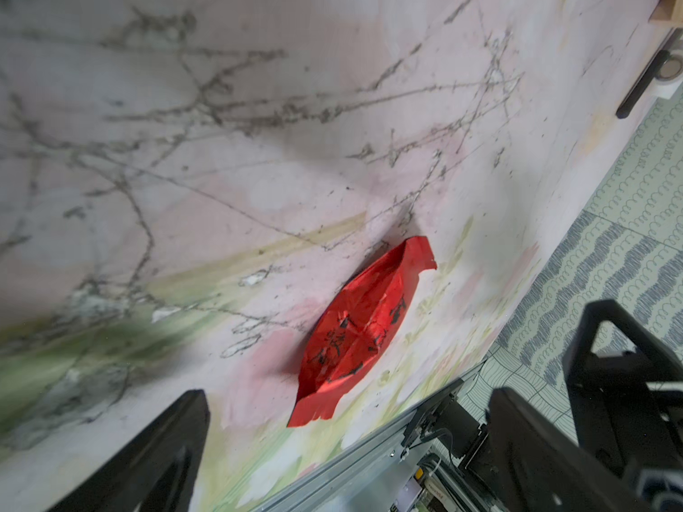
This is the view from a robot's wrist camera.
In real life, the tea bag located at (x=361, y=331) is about 100 millimetres long.
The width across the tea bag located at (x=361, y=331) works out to 35 millimetres.
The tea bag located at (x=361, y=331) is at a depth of 139 millimetres.
